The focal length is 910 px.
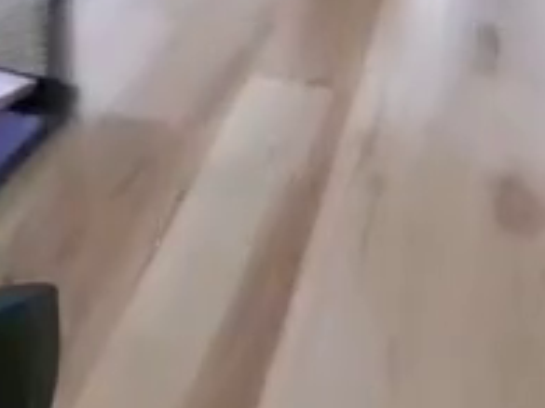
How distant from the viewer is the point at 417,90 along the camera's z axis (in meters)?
0.382

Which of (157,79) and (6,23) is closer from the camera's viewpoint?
(6,23)

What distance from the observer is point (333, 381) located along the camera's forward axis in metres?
0.248

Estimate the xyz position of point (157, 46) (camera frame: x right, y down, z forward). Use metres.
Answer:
(-0.051, -0.070, 0.398)

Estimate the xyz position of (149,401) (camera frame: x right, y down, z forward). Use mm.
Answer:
(-32, 51, 237)

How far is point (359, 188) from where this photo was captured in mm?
321

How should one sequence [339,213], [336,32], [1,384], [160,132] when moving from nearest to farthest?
1. [1,384]
2. [339,213]
3. [160,132]
4. [336,32]

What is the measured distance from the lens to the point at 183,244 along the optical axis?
0.289m

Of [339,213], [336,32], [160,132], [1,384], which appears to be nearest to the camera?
[1,384]

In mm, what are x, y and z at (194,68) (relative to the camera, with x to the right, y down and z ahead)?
(-33, -58, 383)

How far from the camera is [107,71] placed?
375mm

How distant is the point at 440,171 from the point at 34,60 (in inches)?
6.24

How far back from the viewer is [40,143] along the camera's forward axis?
329 mm

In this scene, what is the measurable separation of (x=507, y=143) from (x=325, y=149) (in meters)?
0.073

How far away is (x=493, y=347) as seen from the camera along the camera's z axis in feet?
0.863

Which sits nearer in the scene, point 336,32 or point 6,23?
point 6,23

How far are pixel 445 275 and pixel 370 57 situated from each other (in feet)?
0.484

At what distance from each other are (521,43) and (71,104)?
215mm

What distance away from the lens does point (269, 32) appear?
417mm

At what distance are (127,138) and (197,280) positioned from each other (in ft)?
0.273

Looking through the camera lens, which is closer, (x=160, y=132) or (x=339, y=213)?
(x=339, y=213)

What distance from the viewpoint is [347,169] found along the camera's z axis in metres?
0.331

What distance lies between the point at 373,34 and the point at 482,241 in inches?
5.97
